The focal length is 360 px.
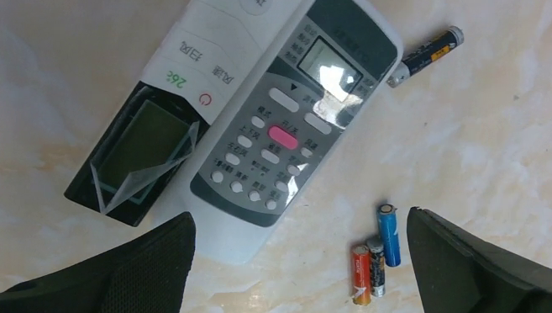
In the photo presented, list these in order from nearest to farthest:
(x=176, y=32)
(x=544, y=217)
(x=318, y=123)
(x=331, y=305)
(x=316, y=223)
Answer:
1. (x=176, y=32)
2. (x=318, y=123)
3. (x=316, y=223)
4. (x=331, y=305)
5. (x=544, y=217)

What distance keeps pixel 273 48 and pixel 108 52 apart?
0.06 metres

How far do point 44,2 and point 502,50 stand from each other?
21.2 centimetres

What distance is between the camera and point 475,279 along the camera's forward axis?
3.60 inches

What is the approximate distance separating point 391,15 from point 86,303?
16.2 cm

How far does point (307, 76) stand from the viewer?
14.9 cm

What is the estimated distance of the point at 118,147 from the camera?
13.2cm

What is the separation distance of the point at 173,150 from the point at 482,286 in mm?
109

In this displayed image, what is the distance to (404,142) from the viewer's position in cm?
19.6

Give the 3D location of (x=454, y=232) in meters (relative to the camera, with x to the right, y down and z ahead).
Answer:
(0.063, 0.027, 0.122)

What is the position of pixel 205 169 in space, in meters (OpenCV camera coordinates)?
(-0.029, 0.006, 0.154)

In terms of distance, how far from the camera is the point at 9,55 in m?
0.14

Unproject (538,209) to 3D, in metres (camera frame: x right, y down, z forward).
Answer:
(0.195, 0.039, 0.252)

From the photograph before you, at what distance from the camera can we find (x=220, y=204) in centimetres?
16.2

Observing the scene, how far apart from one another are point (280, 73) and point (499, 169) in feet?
0.56

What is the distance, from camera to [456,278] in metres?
0.10

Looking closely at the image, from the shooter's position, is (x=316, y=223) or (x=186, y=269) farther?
(x=316, y=223)

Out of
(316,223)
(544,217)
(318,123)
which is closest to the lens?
(318,123)

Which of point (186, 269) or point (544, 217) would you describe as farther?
point (544, 217)

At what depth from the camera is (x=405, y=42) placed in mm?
174

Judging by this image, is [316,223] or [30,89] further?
[316,223]

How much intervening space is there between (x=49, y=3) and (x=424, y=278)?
165 millimetres

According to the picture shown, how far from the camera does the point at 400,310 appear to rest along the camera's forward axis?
0.824 ft
